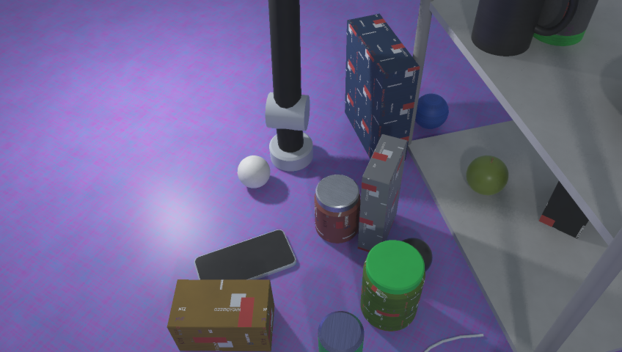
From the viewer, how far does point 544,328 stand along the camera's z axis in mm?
709

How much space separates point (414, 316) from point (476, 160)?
0.931ft

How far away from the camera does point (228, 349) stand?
70.9 cm

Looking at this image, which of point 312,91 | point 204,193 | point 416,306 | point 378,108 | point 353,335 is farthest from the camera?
point 312,91

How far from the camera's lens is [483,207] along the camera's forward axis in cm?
85.0

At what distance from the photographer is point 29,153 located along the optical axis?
985 mm

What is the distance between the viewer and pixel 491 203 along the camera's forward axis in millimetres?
856

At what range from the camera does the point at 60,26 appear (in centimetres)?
128.1

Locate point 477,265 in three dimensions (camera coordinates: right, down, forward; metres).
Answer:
(0.252, 0.134, 0.779)

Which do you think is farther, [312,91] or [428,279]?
[312,91]

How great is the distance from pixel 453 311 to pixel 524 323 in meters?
0.095

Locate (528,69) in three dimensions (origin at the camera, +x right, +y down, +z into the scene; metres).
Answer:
(0.264, -0.129, 0.626)

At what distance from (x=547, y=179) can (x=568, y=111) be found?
1.126 feet

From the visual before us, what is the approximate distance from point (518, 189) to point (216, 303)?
53.4cm

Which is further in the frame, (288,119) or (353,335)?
(288,119)

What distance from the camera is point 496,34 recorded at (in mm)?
627

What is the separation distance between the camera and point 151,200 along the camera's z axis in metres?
0.899

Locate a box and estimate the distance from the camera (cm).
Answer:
(222, 315), 66.9 cm
